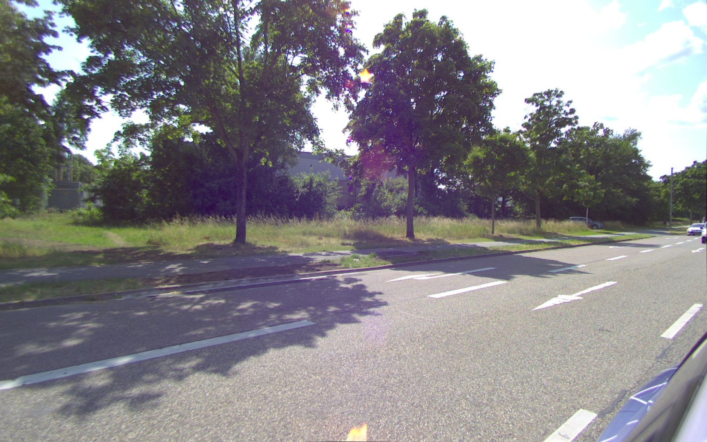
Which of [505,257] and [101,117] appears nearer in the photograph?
[101,117]

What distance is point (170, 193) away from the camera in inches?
1053

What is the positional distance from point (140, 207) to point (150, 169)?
9.83 ft

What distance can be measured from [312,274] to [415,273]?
2896 mm

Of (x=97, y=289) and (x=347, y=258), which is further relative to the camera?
(x=347, y=258)

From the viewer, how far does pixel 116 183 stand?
2760 cm

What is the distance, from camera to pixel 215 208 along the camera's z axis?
26.9 metres

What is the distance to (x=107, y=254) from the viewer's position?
1128 cm

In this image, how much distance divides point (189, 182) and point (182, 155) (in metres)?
1.96

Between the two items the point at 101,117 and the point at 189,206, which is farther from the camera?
the point at 189,206

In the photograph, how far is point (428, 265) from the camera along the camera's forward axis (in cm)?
1194

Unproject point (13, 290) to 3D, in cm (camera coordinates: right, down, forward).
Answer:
(-602, 127, 655)

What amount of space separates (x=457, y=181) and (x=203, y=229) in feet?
105

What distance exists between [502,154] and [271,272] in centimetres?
2391

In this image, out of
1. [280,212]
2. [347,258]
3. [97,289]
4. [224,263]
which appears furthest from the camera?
[280,212]

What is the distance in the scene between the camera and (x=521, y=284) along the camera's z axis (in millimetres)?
8764

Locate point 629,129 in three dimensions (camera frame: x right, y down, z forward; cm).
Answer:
(4902, -1476, 6385)

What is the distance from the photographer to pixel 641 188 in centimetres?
6240

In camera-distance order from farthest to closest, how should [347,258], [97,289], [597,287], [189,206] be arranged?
[189,206]
[347,258]
[597,287]
[97,289]

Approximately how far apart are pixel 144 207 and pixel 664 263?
2987 cm

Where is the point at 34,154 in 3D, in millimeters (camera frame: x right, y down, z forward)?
(-23003, -4359, 26765)

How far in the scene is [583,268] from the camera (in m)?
11.8

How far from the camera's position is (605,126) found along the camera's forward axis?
56.7 metres
